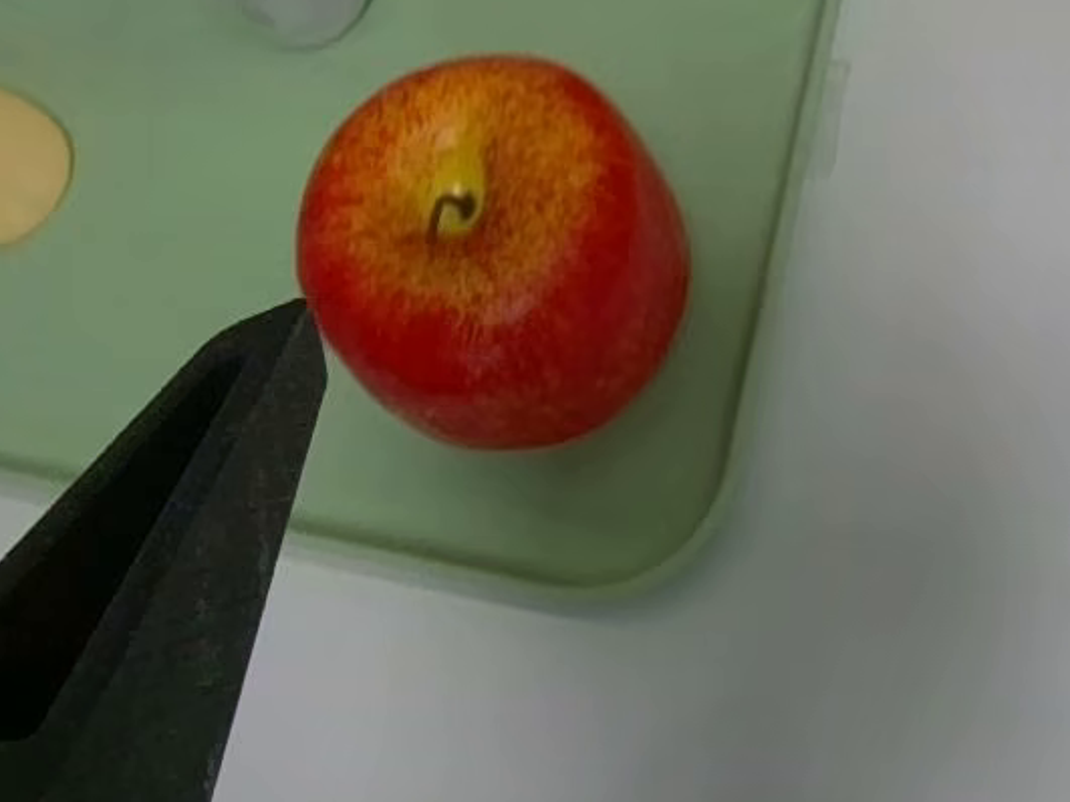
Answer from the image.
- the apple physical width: 7.1 centimetres.
